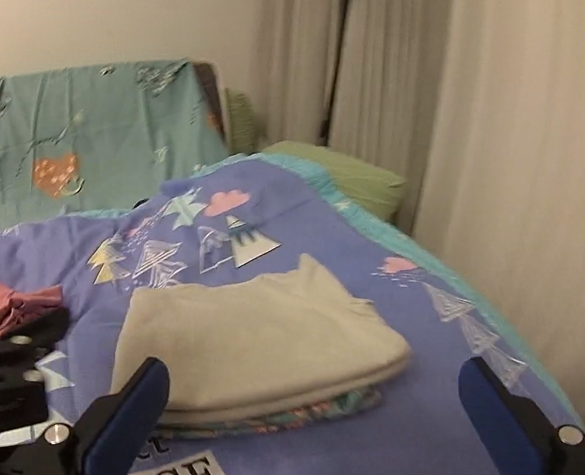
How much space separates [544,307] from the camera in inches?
26.35

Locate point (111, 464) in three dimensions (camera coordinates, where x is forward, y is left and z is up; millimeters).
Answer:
(68, 47, -57)

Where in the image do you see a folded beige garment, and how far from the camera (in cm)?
[254,347], 27.3 cm

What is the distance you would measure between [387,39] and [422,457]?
3.220ft

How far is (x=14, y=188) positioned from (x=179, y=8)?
3.091ft

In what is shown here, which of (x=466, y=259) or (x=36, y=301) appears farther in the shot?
(x=466, y=259)

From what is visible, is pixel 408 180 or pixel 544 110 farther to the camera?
pixel 408 180

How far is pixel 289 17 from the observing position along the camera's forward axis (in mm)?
1208

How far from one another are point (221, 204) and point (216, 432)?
48.4 cm

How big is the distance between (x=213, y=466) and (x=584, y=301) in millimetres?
793

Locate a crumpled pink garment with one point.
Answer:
(3, 314)

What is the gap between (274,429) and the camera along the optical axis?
9.48 inches

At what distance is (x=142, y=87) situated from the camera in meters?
1.039

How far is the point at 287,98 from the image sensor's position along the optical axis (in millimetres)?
1302

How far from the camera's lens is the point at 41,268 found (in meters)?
0.560

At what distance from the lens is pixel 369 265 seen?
21.72 inches

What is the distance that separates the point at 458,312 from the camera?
1.497 feet

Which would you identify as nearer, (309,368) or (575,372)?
(309,368)

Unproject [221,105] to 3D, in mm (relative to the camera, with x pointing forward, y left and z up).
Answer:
(1170, 250, 462)
